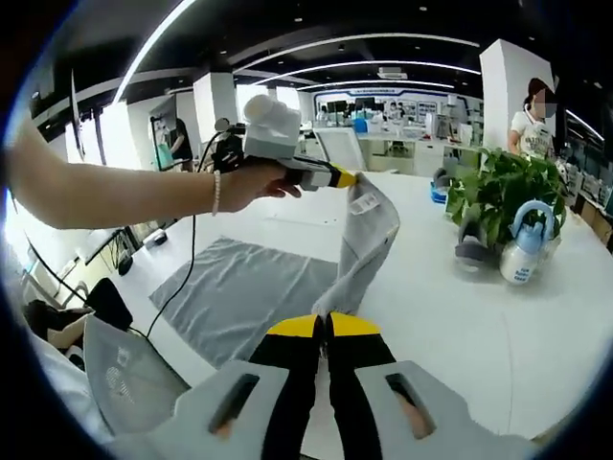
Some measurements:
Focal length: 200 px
Prompt: From where this photo was taken, how far away is the grey towel located at (254, 287)?
A: 81.7 cm
B: 43.1 cm
C: 22.8 cm
Response: B: 43.1 cm

Prompt: quick q: the spot at pixel (196, 126) under 880 cm from the cam?
A: Yes
B: No
Response: A: Yes

Prompt: What is the Euclidean distance between the spot at pixel (239, 286) and the grey towel located at (254, 287)?
A: 6.6 cm
B: 11.3 cm
C: 3.9 cm
D: 19.2 cm
Response: C: 3.9 cm

